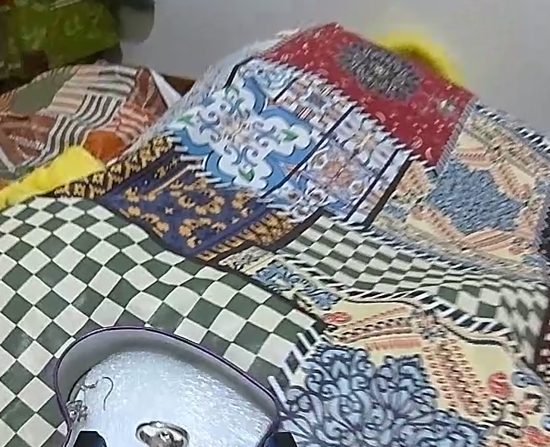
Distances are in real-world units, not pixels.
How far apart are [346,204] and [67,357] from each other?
0.303 m

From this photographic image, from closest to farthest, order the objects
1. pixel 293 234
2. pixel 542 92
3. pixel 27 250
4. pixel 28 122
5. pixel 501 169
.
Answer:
1. pixel 27 250
2. pixel 293 234
3. pixel 501 169
4. pixel 28 122
5. pixel 542 92

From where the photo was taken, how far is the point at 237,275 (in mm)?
273

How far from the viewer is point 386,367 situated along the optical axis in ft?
0.764

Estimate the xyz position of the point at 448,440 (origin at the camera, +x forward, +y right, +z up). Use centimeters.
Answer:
(20.8, 9.3, -10.2)

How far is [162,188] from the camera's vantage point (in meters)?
0.365

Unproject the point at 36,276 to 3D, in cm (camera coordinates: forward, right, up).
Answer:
(24.4, -13.6, -2.7)

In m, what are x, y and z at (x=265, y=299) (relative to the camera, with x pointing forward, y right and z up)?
(0.257, -0.005, -0.042)

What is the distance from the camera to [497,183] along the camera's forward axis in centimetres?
53.4

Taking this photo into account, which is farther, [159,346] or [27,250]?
[27,250]

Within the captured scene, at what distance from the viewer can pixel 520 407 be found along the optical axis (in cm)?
22.3

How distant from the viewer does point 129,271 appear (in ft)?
0.843

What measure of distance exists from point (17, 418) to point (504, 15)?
51.95 inches

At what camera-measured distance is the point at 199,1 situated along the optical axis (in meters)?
1.441

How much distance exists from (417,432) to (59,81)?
1.063m

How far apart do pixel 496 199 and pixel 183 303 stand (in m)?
0.424

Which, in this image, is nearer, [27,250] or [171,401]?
[171,401]

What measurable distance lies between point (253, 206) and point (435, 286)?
0.157 metres

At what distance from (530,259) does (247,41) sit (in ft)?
4.137

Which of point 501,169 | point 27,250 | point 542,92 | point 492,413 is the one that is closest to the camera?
point 492,413

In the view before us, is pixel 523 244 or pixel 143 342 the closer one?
pixel 143 342

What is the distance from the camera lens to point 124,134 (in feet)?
2.846

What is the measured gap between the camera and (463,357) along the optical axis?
0.843 feet
